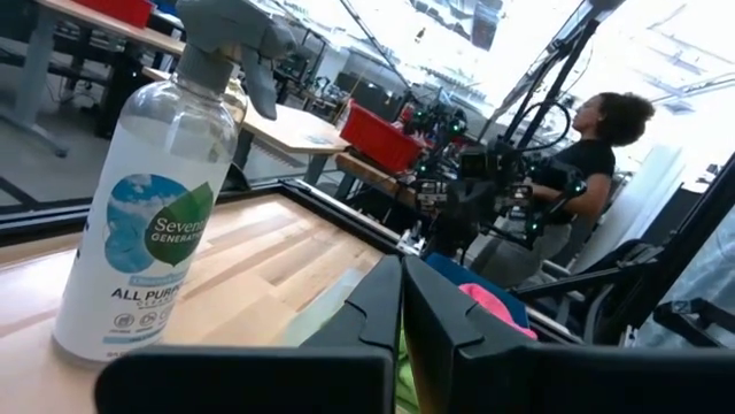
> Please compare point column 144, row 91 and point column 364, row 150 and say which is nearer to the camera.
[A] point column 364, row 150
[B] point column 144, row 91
B
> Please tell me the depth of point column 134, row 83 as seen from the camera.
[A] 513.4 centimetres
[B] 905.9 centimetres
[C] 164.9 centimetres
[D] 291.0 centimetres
D
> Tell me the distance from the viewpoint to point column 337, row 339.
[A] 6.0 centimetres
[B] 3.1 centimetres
A
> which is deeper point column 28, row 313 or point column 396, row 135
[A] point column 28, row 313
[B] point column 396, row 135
B
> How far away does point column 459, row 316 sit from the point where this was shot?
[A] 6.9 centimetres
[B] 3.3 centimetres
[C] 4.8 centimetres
A
